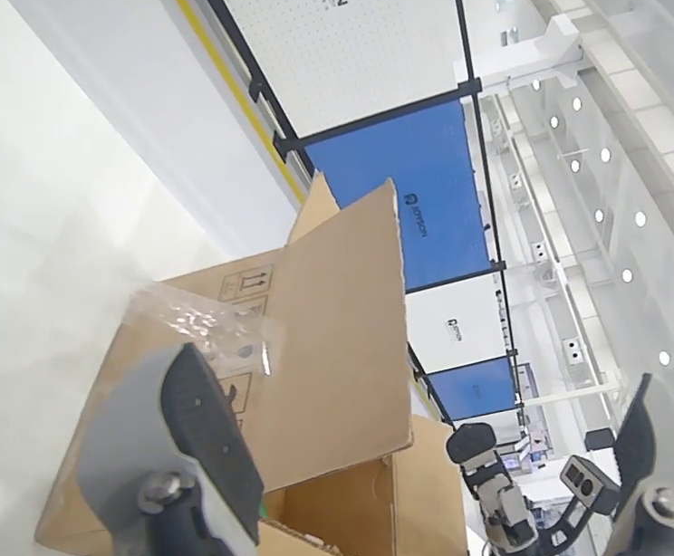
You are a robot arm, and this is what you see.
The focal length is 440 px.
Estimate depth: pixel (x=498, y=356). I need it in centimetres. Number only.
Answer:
409.7
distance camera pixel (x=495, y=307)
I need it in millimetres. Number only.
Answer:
3589
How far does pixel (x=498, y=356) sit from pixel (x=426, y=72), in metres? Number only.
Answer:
2.761
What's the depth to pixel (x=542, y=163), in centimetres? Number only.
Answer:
739.3
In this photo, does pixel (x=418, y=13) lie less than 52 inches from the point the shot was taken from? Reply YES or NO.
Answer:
NO
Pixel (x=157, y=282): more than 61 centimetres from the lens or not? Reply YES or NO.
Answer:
NO
